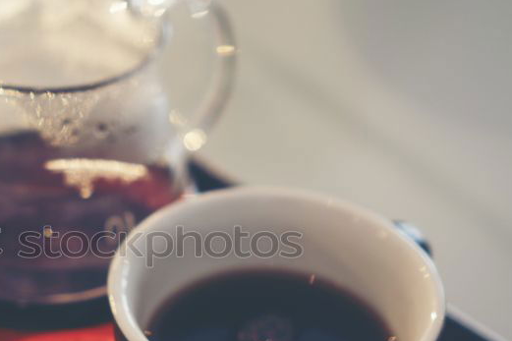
Query: Distance between the glass coffee server at x=50, y=130 and the glass carafe handle at x=199, y=9 please
Measure in mm.
Result: 65
Query: In this picture, how far from the camera is the glass carafe handle at x=199, y=9? Measure in mm.
Result: 478
